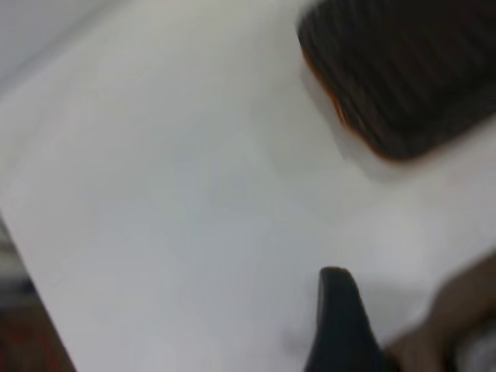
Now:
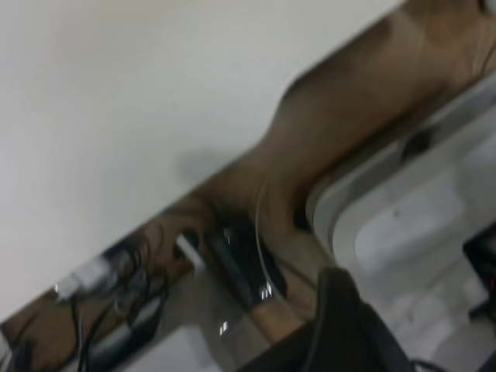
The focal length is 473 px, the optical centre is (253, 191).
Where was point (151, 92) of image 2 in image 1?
hidden
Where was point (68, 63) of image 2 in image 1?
[289, 276]
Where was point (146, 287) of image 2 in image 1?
out of view
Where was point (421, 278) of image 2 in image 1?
out of view
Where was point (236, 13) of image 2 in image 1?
[399, 242]
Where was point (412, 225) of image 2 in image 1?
out of view
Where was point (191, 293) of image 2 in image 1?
out of view
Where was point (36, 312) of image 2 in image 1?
out of view
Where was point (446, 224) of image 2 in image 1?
out of view
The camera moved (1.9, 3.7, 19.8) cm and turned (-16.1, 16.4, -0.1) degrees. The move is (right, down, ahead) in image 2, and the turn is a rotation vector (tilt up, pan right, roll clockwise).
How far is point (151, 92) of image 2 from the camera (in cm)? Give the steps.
In image 1: hidden, so can't triangulate
Estimated depth ≈ 37.0 cm
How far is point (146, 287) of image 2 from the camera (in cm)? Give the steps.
In image 1: out of view, so can't triangulate
Estimated depth ≈ 127.7 cm
